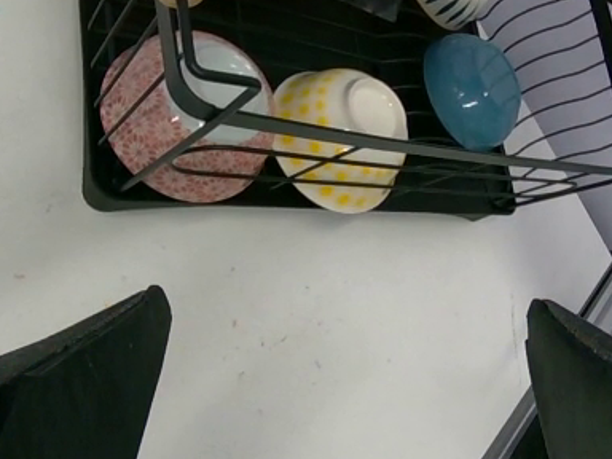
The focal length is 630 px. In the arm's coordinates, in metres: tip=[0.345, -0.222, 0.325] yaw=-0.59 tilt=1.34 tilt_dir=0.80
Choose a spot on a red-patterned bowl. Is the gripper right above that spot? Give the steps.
Red-patterned bowl: pixel (158, 126)
Spot straight below the gripper: (54, 416)
Error right in the image ≈ 0.005 m
Error up in the image ≈ 0.156 m
Image right, in the arm's axes = (cos(yaw), sin(yaw)) = (cos(-0.59), sin(-0.59)) = (0.831, -0.556)
Image up, in the arm's axes = (-sin(yaw), cos(yaw)) = (0.556, 0.831)
Move = error right × image right + error up × image up = 0.005 × (0.831, -0.556) + 0.156 × (0.556, 0.831) = (0.091, 0.127) m
Target = tip + move = (0.345, -0.222) + (0.091, 0.127) = (0.436, -0.095) m
Length of the move = √(0.091² + 0.127²) = 0.156 m
Lined up (within 0.02 m)? 0.156 ≥ 0.02, so no
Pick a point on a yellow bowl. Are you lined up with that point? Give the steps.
Yellow bowl: pixel (346, 99)
Spot straight below the gripper: (54, 416)
Error right in the image ≈ 0.128 m
Error up in the image ≈ 0.220 m
Image right, in the arm's axes = (cos(yaw), sin(yaw)) = (cos(-0.59), sin(-0.59)) = (0.831, -0.556)
Image up, in the arm's axes = (-sin(yaw), cos(yaw)) = (0.556, 0.831)
Move = error right × image right + error up × image up = 0.128 × (0.831, -0.556) + 0.220 × (0.556, 0.831) = (0.229, 0.112) m
Target = tip + move = (0.345, -0.222) + (0.229, 0.112) = (0.574, -0.110) m
Length of the move = √(0.229² + 0.112²) = 0.255 m
Lined up (within 0.02 m)? 0.255 ≥ 0.02, so no
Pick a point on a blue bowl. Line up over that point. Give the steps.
Blue bowl: pixel (474, 88)
Spot straight below the gripper: (54, 416)
Error right in the image ≈ 0.269 m
Error up in the image ≈ 0.298 m
Image right, in the arm's axes = (cos(yaw), sin(yaw)) = (cos(-0.59), sin(-0.59)) = (0.831, -0.556)
Image up, in the arm's axes = (-sin(yaw), cos(yaw)) = (0.556, 0.831)
Move = error right × image right + error up × image up = 0.269 × (0.831, -0.556) + 0.298 × (0.556, 0.831) = (0.389, 0.098) m
Target = tip + move = (0.345, -0.222) + (0.389, 0.098) = (0.734, -0.124) m
Length of the move = √(0.389² + 0.098²) = 0.401 m
Already lined up (within 0.02 m)? 0.401 ≥ 0.02, so no
